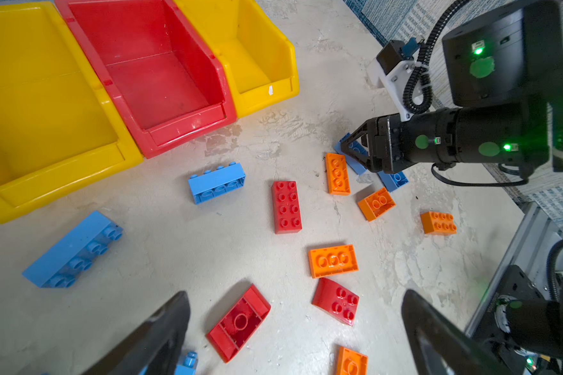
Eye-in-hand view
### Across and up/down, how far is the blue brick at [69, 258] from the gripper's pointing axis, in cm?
left 19.7 centimetres / down 5.5 centimetres

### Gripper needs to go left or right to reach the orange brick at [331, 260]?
right

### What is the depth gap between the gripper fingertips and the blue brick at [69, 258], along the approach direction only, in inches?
2.9 inches

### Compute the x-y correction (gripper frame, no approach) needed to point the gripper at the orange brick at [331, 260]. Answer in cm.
right 4.6 centimetres / down 13.0 centimetres

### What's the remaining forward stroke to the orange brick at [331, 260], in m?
0.142 metres

